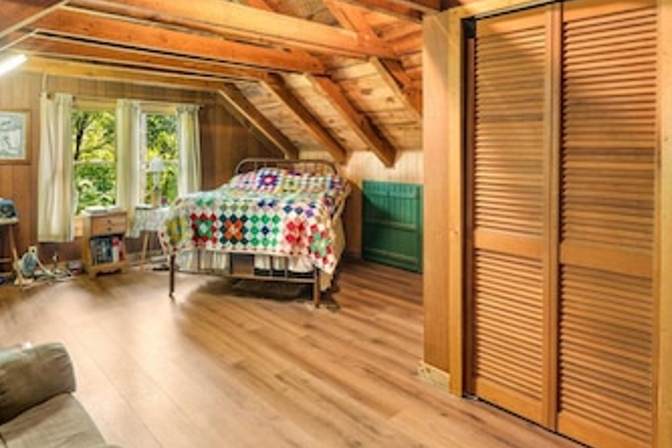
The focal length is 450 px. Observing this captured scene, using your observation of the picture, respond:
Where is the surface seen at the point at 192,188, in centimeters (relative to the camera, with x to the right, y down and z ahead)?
(-190, -49, 548)

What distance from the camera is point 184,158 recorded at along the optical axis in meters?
5.41

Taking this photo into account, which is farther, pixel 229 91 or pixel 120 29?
pixel 229 91

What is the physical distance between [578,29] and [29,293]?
465cm

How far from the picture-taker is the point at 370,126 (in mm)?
5033

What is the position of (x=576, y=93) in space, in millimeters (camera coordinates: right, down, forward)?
(1017, -602, 2093)

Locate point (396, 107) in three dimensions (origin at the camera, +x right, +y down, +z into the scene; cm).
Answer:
(55, -122, 452)

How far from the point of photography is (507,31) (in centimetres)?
223

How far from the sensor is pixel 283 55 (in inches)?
155

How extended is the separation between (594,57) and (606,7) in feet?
0.68

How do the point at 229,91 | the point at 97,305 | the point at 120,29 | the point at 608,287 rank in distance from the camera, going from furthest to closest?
the point at 229,91 > the point at 97,305 > the point at 120,29 > the point at 608,287

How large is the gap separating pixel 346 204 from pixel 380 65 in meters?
2.15

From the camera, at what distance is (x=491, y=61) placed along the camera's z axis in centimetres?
231

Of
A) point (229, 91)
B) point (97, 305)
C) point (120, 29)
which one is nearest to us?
point (120, 29)

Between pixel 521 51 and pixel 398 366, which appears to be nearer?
pixel 521 51

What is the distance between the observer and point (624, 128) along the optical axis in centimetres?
201

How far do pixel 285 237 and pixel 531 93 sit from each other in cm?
235

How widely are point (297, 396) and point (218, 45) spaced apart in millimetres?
2736

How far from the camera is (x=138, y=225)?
4955 millimetres

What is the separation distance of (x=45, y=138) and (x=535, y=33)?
14.9 feet

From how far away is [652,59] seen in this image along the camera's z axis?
1898mm

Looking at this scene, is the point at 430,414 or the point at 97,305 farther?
the point at 97,305

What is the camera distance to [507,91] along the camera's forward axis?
2286mm
